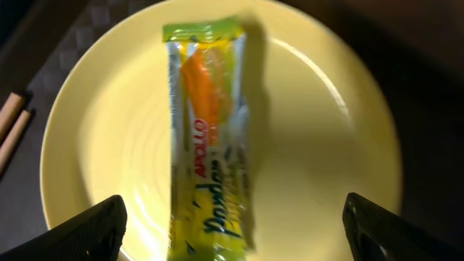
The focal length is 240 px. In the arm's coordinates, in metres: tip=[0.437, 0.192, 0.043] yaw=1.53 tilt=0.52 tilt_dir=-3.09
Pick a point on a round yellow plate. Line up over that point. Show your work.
Round yellow plate: pixel (324, 146)
Going straight down, the gripper lands at: (234, 194)
Offset right in the image ≈ 0.053 m
Offset up in the image ≈ 0.029 m
Image right, in the arm's axes = (cos(yaw), sin(yaw)) = (cos(1.53), sin(1.53)) = (0.041, 0.999)
Image up, in the arm's axes = (-sin(yaw), cos(yaw)) = (-0.999, 0.041)
Move = offset right × image right + offset up × image up = 0.053 × (0.041, 0.999) + 0.029 × (-0.999, 0.041) = (-0.027, 0.054) m
New position = tip + move = (0.437, 0.192) + (-0.027, 0.054) = (0.410, 0.246) m
Distance to move = √((-0.027)² + 0.054²) = 0.060 m
Lined up before the move (within 0.02 m)? 0.060 ≥ 0.02, so no
